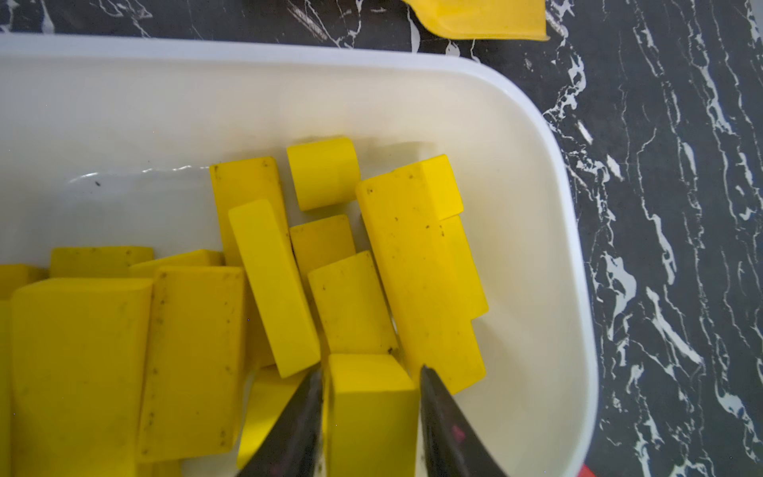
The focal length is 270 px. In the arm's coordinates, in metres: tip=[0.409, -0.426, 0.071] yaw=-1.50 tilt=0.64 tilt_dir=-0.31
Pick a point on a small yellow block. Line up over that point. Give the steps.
Small yellow block: pixel (324, 161)
Where the gripper would land: (373, 383)
Gap right in the image: about -0.016 m
Gap up in the image: about 0.082 m
Image right, in the arm's axes = (cos(yaw), sin(yaw)) = (cos(-1.50), sin(-1.50)) = (0.071, -0.997)
Image up, in the arm's axes = (-sin(yaw), cos(yaw)) = (0.997, 0.071)
Move = gap right * image right + gap up * image up = -0.016 * (0.071, -0.997) + 0.082 * (0.997, 0.071) = (0.081, 0.022) m
New position = tip + move = (0.409, -0.426) + (0.081, 0.022) = (0.490, -0.404) m
Distance to move = sqrt(0.081^2 + 0.022^2) = 0.084 m
Lined up before moving (within 0.02 m)? 0.084 >= 0.02, so no
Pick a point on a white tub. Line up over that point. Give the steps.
White tub: pixel (112, 108)
Where the gripper would land: (373, 383)
Gap right in the image: about -0.089 m
Gap up in the image: about 0.090 m
Image right, in the arm's axes = (cos(yaw), sin(yaw)) = (cos(-1.50), sin(-1.50)) = (0.071, -0.997)
Image up, in the arm's axes = (-sin(yaw), cos(yaw)) = (0.997, 0.071)
Move = gap right * image right + gap up * image up = -0.089 * (0.071, -0.997) + 0.090 * (0.997, 0.071) = (0.083, 0.095) m
New position = tip + move = (0.409, -0.426) + (0.083, 0.095) = (0.492, -0.331) m
Distance to move = sqrt(0.083^2 + 0.095^2) = 0.126 m
Lined up before moving (within 0.02 m)? 0.126 >= 0.02, so no
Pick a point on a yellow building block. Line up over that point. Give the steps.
Yellow building block: pixel (194, 351)
Where the gripper would land: (373, 383)
Gap right in the image: about -0.060 m
Gap up in the image: about 0.012 m
Image right, in the arm's axes = (cos(yaw), sin(yaw)) = (cos(-1.50), sin(-1.50)) = (0.071, -0.997)
Image up, in the arm's axes = (-sin(yaw), cos(yaw)) = (0.997, 0.071)
Move = gap right * image right + gap up * image up = -0.060 * (0.071, -0.997) + 0.012 * (0.997, 0.071) = (0.008, 0.061) m
New position = tip + move = (0.409, -0.426) + (0.008, 0.061) = (0.417, -0.365) m
Distance to move = sqrt(0.008^2 + 0.061^2) = 0.062 m
Lined up before moving (within 0.02 m)? 0.062 >= 0.02, so no
